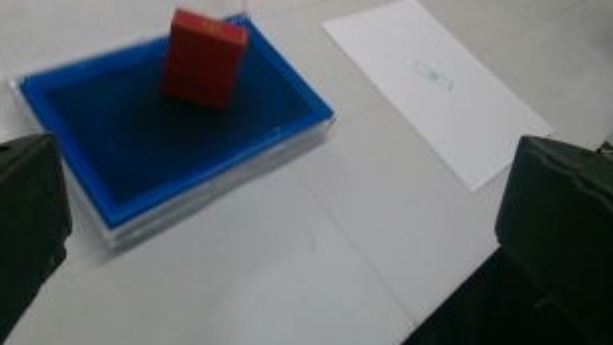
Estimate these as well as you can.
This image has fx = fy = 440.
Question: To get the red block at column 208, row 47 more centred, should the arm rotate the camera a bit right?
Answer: no

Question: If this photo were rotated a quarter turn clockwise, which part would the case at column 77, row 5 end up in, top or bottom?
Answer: top

